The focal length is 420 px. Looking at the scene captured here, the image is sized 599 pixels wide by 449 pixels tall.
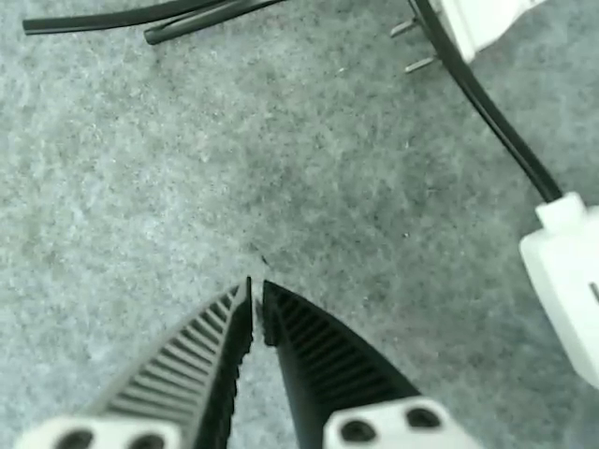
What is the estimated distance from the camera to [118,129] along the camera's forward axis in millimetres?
158

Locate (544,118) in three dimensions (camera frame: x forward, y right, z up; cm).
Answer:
(13.5, 7.8, 3.4)

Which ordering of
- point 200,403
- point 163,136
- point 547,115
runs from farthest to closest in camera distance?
1. point 163,136
2. point 547,115
3. point 200,403

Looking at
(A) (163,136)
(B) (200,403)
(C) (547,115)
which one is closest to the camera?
(B) (200,403)

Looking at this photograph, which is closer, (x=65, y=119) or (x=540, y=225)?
(x=540, y=225)

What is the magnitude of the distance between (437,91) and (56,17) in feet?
0.47

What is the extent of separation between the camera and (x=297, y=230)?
149 mm

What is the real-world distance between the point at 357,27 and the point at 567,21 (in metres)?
0.07

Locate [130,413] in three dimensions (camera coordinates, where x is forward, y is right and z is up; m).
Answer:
(0.074, -0.029, -0.033)

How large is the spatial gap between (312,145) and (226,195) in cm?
3.6

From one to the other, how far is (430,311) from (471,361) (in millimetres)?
21

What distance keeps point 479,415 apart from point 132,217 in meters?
0.14

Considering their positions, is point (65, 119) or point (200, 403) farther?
point (65, 119)

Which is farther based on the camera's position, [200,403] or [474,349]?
[474,349]

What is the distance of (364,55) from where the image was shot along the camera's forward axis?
14.3 centimetres

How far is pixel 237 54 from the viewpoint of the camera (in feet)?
0.49

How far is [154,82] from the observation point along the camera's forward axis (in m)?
0.15

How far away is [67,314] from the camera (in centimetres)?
16.4

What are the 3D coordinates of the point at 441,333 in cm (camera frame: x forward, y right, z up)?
(14.2, 4.8, -3.7)

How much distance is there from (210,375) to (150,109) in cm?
10.8

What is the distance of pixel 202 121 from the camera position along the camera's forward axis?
0.15 metres

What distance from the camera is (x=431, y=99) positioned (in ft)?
0.46

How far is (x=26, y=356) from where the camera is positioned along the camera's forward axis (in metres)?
0.17
